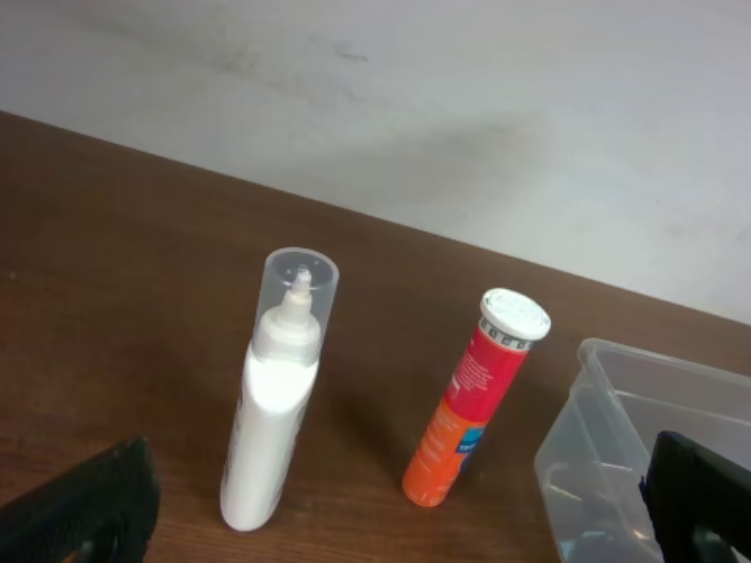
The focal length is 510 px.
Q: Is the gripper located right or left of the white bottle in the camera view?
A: Right
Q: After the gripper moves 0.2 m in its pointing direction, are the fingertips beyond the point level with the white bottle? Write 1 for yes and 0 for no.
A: 1
